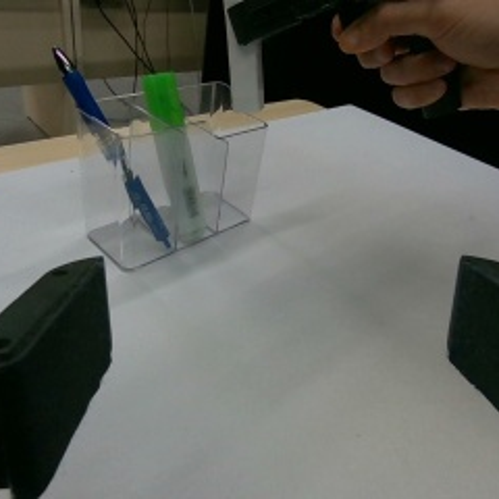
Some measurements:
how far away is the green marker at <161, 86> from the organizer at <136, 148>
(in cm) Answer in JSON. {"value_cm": 7.0}
